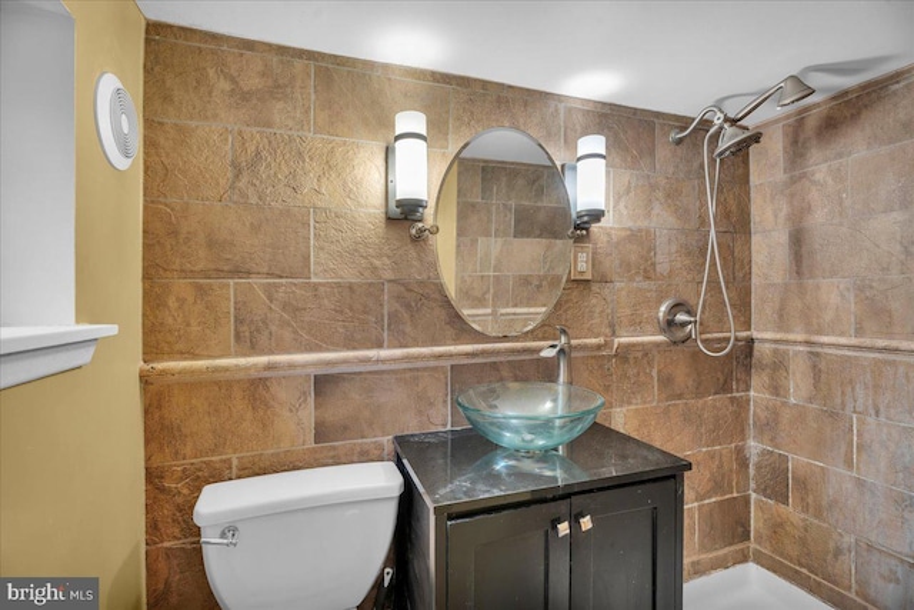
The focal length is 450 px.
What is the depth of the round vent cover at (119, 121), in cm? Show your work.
Edges: (110, 72), (122, 171)
Actual span ~ 24.7 cm
Span in the image = sqrt((122 - 110)**2 + (171 - 72)**2) = 100 px
Distance from the camera = focal length * actual span / span in the image = 450 * 24.7 / 100 = 111.2 cm
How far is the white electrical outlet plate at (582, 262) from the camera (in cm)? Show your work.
Edges: (581, 243), (581, 280)
Actual span ~ 15.4 cm
Span in the image = 280 - 243 = 37 px
Distance from the camera = focal length * actual span / span in the image = 450 * 15.4 / 37 = 187.3 cm
